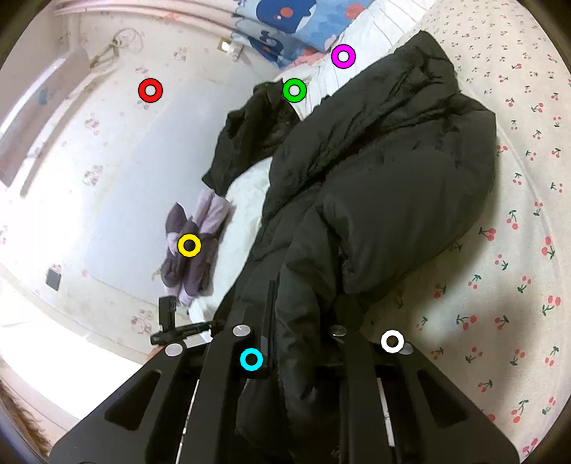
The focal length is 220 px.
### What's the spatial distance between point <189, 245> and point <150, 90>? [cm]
111.3 centimeters

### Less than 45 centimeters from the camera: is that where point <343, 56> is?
no

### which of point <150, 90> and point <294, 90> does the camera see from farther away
point <150, 90>

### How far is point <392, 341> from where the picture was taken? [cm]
19.7 centimeters

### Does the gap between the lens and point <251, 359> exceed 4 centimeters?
yes

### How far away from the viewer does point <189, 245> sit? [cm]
65.4 centimeters

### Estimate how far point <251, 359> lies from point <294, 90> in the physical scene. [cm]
97.4 centimeters

